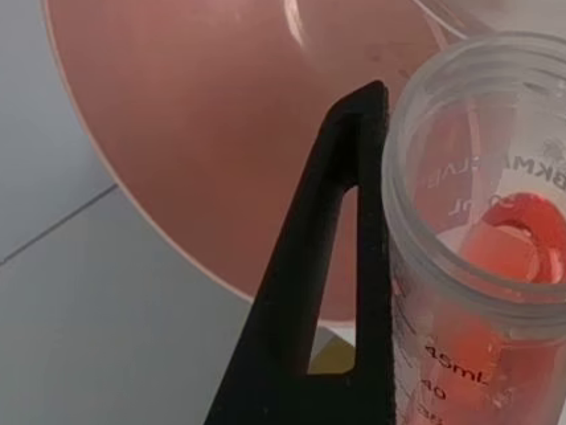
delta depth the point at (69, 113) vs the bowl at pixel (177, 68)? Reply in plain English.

0.11 m, approximately.

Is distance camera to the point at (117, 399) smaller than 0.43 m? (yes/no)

no

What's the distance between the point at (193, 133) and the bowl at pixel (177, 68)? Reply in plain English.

That's roughly 0.02 m.

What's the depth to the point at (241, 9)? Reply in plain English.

Somewhere near 0.29 m.

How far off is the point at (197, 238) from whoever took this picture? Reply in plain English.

0.29 m from the camera.

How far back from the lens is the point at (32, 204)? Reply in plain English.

The depth is 0.42 m.

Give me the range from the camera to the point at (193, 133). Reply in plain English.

0.30 m.

